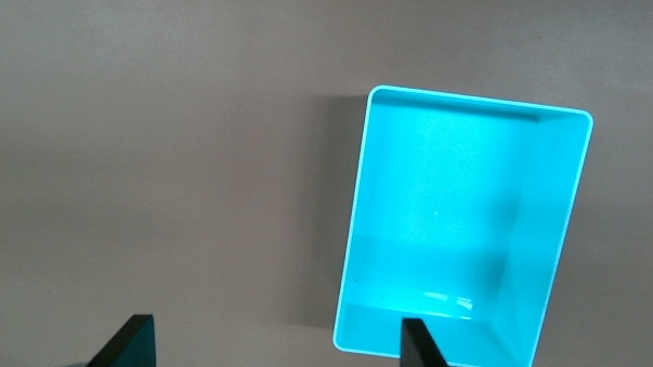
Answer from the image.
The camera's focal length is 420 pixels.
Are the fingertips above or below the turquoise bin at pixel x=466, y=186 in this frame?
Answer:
Below.
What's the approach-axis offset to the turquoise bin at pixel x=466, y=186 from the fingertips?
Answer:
37.2 centimeters.
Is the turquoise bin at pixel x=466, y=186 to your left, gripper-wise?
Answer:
No.
